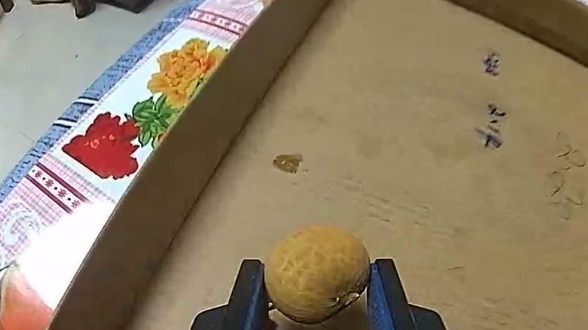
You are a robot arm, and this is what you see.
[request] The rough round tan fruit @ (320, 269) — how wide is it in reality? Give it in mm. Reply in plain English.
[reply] The estimated width of the rough round tan fruit @ (320, 269) is 28 mm.
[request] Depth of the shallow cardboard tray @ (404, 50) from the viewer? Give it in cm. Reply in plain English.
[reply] The shallow cardboard tray @ (404, 50) appears at a camera distance of 22.7 cm.
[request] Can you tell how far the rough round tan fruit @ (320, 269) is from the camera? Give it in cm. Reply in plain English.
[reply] The rough round tan fruit @ (320, 269) is at a depth of 10.8 cm.
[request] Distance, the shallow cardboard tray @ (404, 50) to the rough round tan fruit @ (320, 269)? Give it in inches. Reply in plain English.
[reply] The direct distance between the shallow cardboard tray @ (404, 50) and the rough round tan fruit @ (320, 269) works out to 6.0 in.
